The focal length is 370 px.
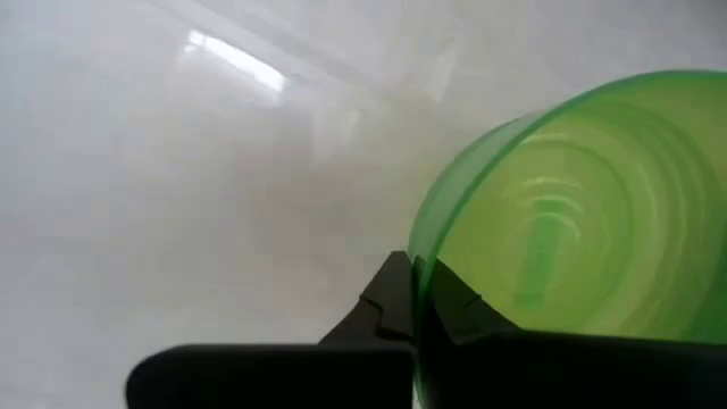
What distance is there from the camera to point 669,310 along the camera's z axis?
5.39 inches

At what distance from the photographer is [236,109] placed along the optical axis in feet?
0.390

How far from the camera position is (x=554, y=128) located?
124mm

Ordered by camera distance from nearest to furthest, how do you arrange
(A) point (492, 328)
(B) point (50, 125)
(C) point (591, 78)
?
(A) point (492, 328) < (B) point (50, 125) < (C) point (591, 78)

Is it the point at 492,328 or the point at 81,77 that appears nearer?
the point at 492,328

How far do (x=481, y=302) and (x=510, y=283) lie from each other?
72 mm

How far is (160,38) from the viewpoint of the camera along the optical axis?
0.111 m

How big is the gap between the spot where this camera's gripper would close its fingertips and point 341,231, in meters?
0.032

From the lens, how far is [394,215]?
13.7 centimetres

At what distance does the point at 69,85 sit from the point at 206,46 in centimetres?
4.1

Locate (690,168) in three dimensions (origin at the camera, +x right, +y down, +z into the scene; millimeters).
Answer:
(112, -13, 125)

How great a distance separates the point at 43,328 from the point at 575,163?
0.600 ft

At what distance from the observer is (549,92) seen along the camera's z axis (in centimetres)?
14.4

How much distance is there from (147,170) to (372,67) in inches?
3.19

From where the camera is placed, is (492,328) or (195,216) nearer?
(492,328)

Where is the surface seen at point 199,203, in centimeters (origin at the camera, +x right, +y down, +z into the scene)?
(-5.4, -0.1, 12.0)

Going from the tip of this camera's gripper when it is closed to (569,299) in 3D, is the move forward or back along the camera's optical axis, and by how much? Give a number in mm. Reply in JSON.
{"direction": "forward", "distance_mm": 30}

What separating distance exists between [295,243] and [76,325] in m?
0.074

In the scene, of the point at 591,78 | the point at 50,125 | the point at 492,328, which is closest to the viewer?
the point at 492,328

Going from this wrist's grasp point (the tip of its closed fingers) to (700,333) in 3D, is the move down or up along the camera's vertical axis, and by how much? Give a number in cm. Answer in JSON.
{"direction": "down", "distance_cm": 2.8}

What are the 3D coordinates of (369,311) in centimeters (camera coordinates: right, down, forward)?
(0.1, 2.0, 6.8)

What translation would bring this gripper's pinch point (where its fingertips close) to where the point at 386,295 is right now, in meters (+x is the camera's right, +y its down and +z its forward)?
(-0.006, 0.000, -0.034)

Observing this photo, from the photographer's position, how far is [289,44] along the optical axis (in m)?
0.120

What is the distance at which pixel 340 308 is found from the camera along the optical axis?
0.137 metres

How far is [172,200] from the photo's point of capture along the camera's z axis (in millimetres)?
118

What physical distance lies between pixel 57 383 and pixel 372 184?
0.122m
